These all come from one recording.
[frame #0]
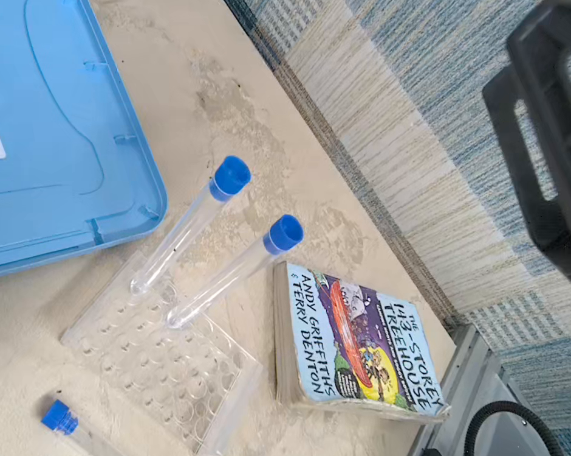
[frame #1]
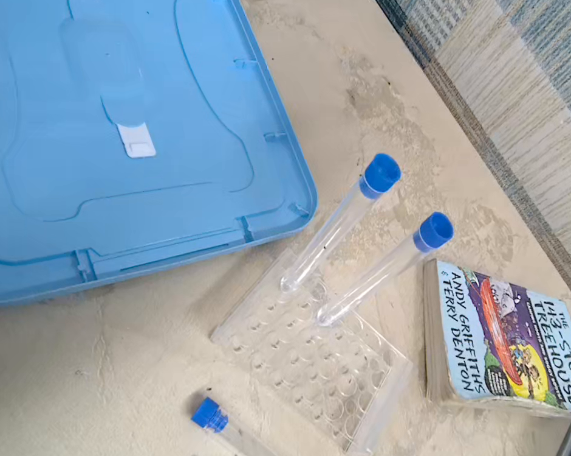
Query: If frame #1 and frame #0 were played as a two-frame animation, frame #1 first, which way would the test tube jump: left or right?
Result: left
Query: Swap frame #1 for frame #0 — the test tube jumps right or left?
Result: left
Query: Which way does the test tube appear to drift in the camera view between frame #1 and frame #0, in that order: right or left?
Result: left
